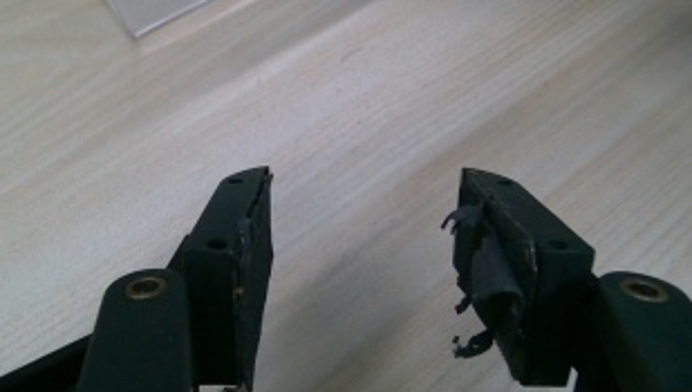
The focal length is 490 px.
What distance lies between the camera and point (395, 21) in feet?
0.561

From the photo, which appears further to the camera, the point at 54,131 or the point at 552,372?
the point at 54,131

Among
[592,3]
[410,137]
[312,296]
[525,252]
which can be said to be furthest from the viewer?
[592,3]

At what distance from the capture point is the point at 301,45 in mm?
165

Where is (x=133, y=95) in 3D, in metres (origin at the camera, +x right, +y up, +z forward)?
(-0.069, 0.033, 0.154)

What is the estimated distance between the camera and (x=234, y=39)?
16.5cm

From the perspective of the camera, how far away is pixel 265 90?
0.157 meters

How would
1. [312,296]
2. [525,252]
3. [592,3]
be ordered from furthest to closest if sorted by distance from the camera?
[592,3] → [312,296] → [525,252]

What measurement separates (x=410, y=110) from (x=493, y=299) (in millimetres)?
90

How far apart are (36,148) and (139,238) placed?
4.6 centimetres

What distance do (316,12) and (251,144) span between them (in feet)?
0.188

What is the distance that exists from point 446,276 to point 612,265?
0.047m

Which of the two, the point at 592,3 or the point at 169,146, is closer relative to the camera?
the point at 169,146

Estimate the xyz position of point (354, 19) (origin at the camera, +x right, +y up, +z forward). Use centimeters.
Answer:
(0.3, 6.3, 17.0)

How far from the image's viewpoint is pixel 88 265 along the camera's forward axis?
131 millimetres

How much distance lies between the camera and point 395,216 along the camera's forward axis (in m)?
0.142

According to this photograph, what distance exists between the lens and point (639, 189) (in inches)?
5.87

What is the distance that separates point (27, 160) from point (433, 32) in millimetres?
138

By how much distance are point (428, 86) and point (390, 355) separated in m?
0.086

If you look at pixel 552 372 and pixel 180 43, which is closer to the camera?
pixel 552 372

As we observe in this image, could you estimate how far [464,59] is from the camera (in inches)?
6.53

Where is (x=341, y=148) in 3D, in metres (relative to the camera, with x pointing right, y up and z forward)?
(-0.002, 0.015, 0.150)

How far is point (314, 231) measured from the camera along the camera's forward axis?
0.455 feet
